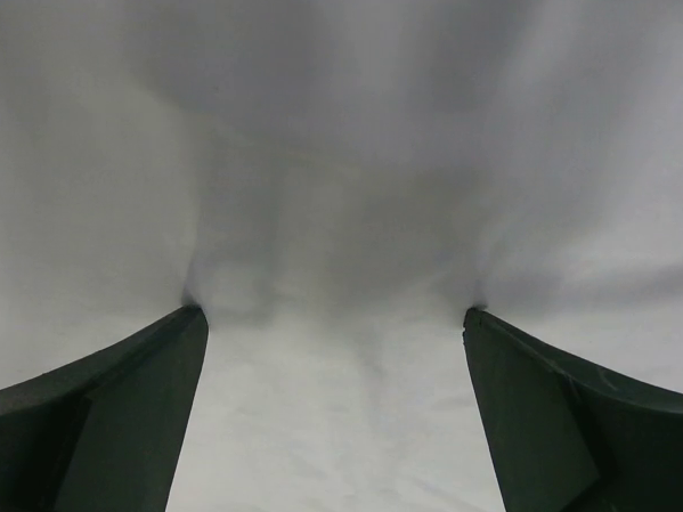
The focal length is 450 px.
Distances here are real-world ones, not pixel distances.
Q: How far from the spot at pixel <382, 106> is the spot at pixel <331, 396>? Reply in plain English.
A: The spot at pixel <382, 106> lies at a distance from the spot at pixel <331, 396> of about 120 millimeters.
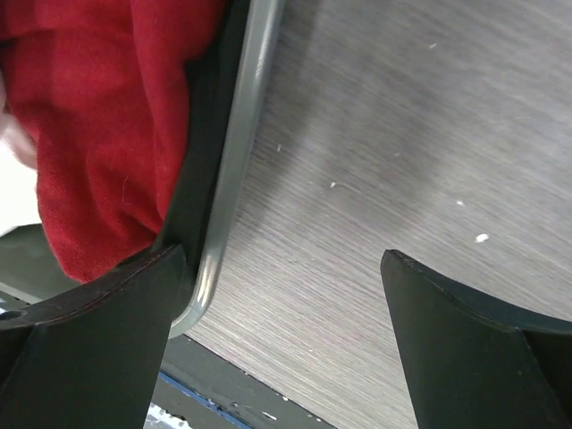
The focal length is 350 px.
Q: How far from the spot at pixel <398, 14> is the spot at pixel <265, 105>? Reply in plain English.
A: The spot at pixel <398, 14> lies at a distance from the spot at pixel <265, 105> of about 72 millimeters.
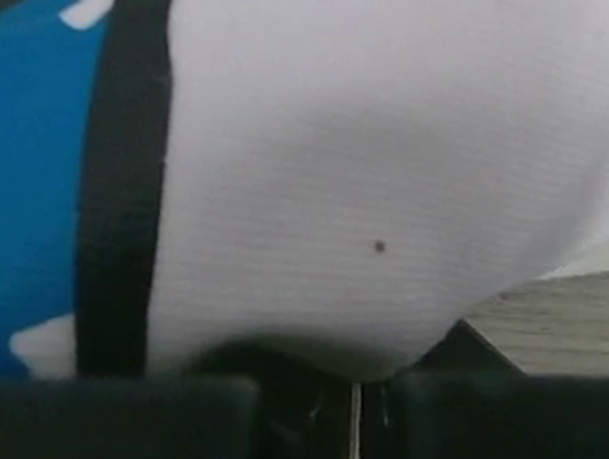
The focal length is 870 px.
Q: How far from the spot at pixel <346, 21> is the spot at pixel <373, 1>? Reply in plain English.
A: The spot at pixel <346, 21> lies at a distance from the spot at pixel <373, 1> of about 4 millimeters.
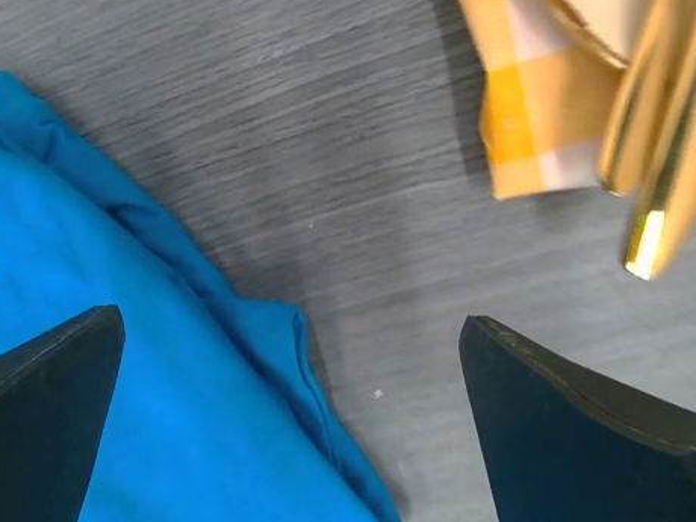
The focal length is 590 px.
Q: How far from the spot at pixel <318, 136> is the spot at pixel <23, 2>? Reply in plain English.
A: The spot at pixel <318, 136> lies at a distance from the spot at pixel <23, 2> of about 109 millimeters.
